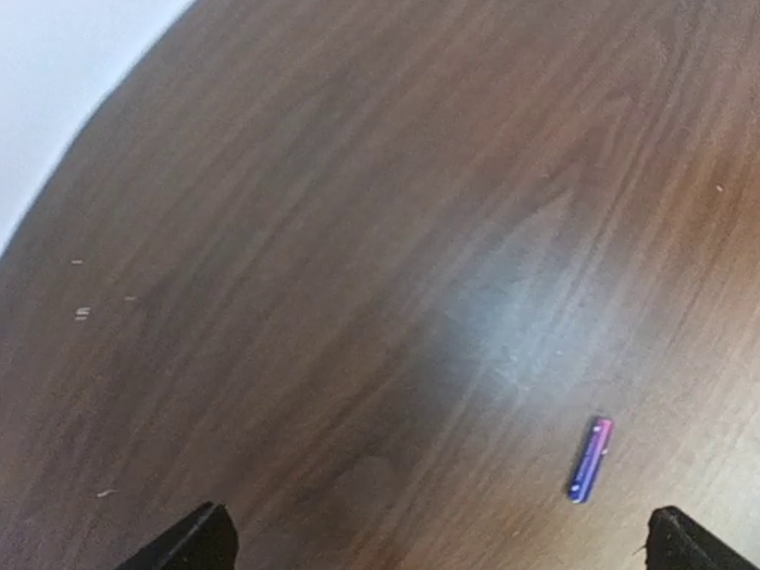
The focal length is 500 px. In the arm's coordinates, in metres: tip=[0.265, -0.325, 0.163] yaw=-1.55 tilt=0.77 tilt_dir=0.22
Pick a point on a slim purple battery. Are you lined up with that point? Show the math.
Slim purple battery: at (595, 448)
Going straight down, the gripper lands at: (497, 483)
Gap right in the picture ≈ 0.050 m
Gap up in the picture ≈ 0.017 m
Picture right, in the arm's axes = (cos(yaw), sin(yaw)) = (cos(-1.55), sin(-1.55)) = (0.021, -1.000)
Picture up, in the arm's axes = (-sin(yaw), cos(yaw)) = (1.000, 0.021)
Move = gap right × picture right + gap up × picture up = 0.050 × (0.021, -1.000) + 0.017 × (1.000, 0.021) = (0.018, -0.050) m
Target = tip + move = (0.265, -0.325) + (0.018, -0.050) = (0.283, -0.375) m
Length of the move = √(0.018² + (-0.050)²) = 0.053 m
Lined up (within 0.02 m)? 0.053 ≥ 0.02, so no
